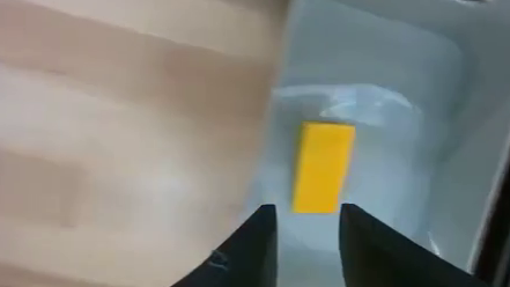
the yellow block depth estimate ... 0.226 m
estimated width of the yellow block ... 0.031 m
